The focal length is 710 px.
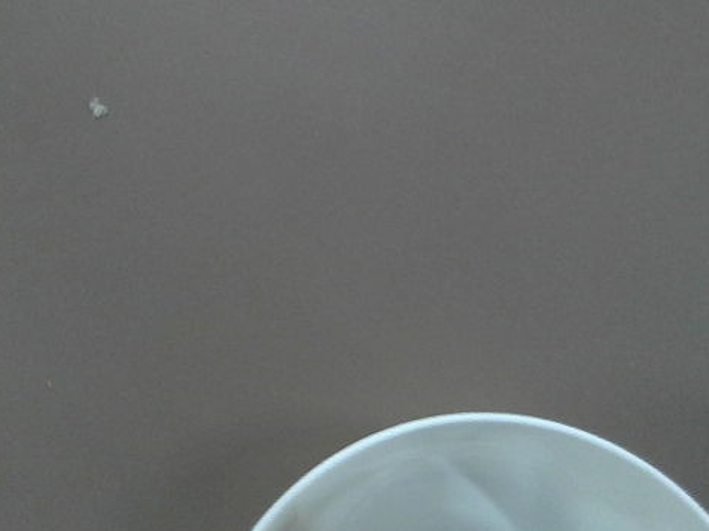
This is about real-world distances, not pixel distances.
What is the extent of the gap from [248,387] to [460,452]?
60 mm

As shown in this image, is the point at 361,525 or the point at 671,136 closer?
the point at 361,525

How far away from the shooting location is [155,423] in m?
0.19

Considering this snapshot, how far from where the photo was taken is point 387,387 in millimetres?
195

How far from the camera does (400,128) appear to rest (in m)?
0.21

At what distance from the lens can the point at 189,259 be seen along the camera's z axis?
0.20m

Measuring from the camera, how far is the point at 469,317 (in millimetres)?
198

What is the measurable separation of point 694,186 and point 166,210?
0.15 metres

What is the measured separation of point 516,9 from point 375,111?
0.05 metres

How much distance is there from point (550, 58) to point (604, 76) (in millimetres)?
17

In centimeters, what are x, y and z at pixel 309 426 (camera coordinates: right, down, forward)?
(-1.2, 4.4, 19.3)

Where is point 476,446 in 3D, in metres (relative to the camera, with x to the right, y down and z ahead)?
(0.029, 0.043, 0.167)

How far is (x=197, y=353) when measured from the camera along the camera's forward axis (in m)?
0.20

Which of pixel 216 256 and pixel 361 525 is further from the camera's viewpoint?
pixel 216 256

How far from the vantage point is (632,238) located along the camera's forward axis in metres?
0.20

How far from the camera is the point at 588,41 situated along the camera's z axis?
21.2 centimetres

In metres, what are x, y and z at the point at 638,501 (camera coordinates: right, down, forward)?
(0.063, 0.053, 0.157)

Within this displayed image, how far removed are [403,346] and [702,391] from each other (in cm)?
8.3

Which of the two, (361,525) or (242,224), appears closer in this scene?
(361,525)

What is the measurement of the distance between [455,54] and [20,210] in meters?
0.13

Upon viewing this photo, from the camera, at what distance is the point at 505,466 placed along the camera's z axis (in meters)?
0.17
